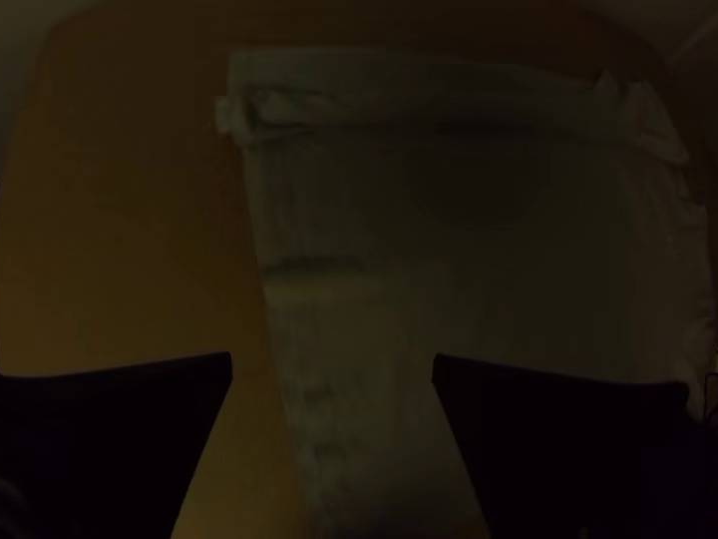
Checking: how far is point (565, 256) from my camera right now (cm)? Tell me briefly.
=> Looks like 27.0 centimeters.
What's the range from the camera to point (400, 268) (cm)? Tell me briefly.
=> Looks like 24.0 centimeters.
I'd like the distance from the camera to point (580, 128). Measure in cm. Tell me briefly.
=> Depth: 30.9 centimeters.
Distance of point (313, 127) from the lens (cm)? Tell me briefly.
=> Looks like 25.0 centimeters.
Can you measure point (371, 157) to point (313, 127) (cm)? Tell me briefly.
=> I get 5.1 centimeters.
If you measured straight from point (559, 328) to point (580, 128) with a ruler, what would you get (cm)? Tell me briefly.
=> The distance is about 23.2 centimeters.
